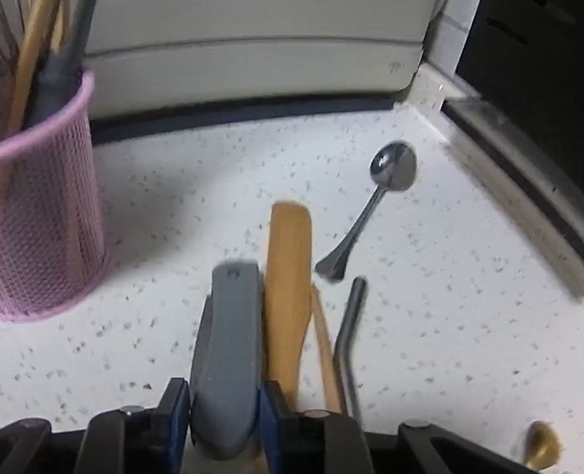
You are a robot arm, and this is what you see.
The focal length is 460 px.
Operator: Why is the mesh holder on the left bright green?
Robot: It is pink, not green.
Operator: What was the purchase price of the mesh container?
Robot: The photo cannot show its price.
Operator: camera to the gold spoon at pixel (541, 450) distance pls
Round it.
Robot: roughly 17 cm
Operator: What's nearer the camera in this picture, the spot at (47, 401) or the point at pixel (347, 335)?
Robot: the spot at (47, 401)
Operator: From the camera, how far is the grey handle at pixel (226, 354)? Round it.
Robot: roughly 15 cm
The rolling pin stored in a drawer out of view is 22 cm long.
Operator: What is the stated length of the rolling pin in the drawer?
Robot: The rolling pin is stated to be 22 cm long.
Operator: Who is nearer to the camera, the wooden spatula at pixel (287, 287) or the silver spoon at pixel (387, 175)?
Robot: the wooden spatula
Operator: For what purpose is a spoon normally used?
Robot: A spoon is normally used for eating, stirring or serving food.
